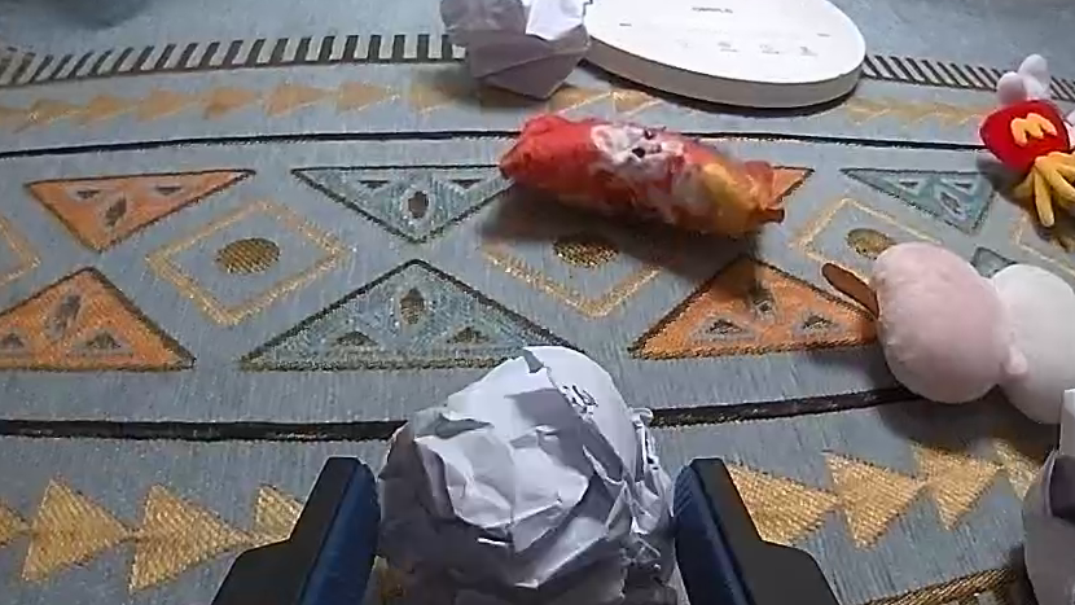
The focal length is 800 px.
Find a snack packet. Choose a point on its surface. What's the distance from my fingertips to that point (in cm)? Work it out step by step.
Where the fingertips would meet: pixel (515, 480), depth ≈ 13.1 cm
Snack packet: pixel (644, 174), depth ≈ 22.3 cm
Forward = object depth − fingertip depth = 22.3 − 13.1 = 9.2 cm
Right of the fingertips ≈ 3.6 cm
Down from the fingertips ≈ -6.3 cm
Straight-line distance = √(forward² + right² + down²) = √(9.2² + 3.6² + (-6.3)²) = 11.7 cm
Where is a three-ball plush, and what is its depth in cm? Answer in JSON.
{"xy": [1019, 329], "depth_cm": 18.4}
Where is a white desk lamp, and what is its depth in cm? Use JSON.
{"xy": [722, 31], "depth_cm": 32.9}
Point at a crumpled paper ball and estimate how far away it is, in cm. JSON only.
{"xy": [527, 498], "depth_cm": 10.2}
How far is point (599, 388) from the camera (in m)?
0.119
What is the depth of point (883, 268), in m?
0.203
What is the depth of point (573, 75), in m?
0.317
